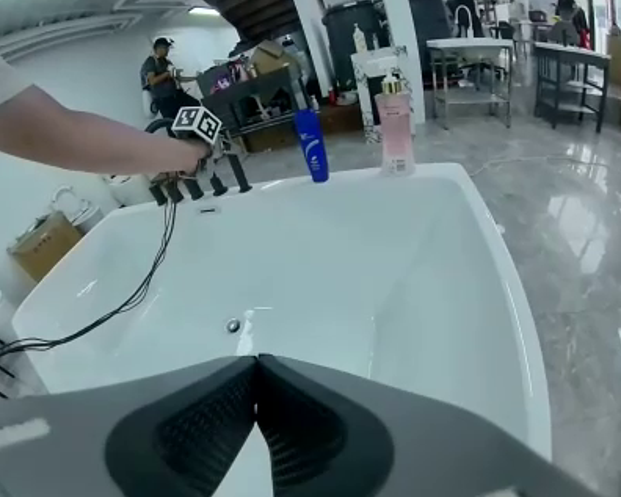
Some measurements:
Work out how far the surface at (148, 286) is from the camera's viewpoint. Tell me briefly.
Close to 104cm.

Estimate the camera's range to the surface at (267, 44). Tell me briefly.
Estimated at 214cm.

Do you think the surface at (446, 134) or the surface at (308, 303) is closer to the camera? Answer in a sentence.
That's the surface at (308, 303).

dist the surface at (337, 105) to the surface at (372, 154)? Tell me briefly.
Just about 87cm.

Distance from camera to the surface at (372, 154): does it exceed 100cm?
Yes

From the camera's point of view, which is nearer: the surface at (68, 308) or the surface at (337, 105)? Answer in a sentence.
The surface at (68, 308) is closest.

